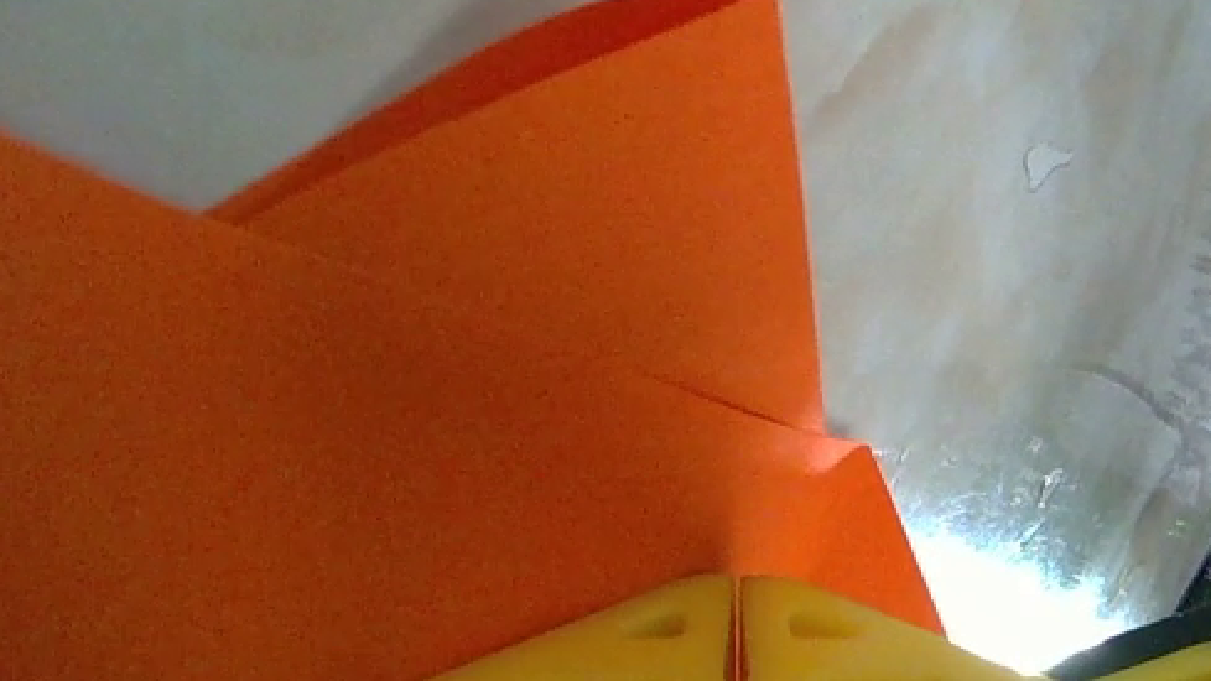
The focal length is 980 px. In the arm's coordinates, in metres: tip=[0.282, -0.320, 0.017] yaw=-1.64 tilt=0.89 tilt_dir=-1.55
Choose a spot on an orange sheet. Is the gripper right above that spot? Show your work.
Orange sheet: pixel (476, 382)
Going straight down, the gripper lands at: (699, 603)
Offset right in the picture: about -0.026 m
Offset up in the picture: about 0.036 m
Picture right, in the arm's axes = (cos(yaw), sin(yaw)) = (cos(-1.64), sin(-1.64)) = (-0.069, -0.998)
Picture up, in the arm's axes = (-sin(yaw), cos(yaw)) = (0.998, -0.069)
Move = offset right * picture right + offset up * picture up = -0.026 * (-0.069, -0.998) + 0.036 * (0.998, -0.069) = (0.038, 0.023) m
Target = tip + move = (0.282, -0.320) + (0.038, 0.023) = (0.320, -0.297) m
Length of the move = sqrt(0.038^2 + 0.023^2) = 0.044 m
Lined up (within 0.02 m)? 0.044 >= 0.02, so no
